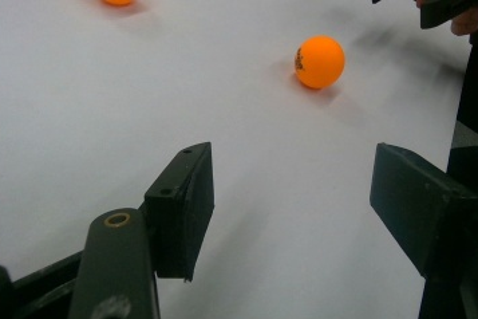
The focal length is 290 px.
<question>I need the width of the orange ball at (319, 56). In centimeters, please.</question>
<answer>3.7 centimeters.</answer>
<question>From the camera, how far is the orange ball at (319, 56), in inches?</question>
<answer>8.6 inches.</answer>
